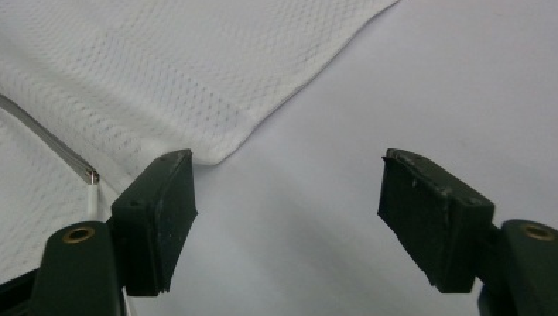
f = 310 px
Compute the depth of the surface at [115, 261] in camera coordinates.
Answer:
approx. 0.060m
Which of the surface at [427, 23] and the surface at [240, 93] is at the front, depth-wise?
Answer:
the surface at [240, 93]
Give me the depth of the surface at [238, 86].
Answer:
approx. 0.197m
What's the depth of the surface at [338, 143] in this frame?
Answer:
approx. 0.174m
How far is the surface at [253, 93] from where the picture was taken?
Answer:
approx. 0.193m
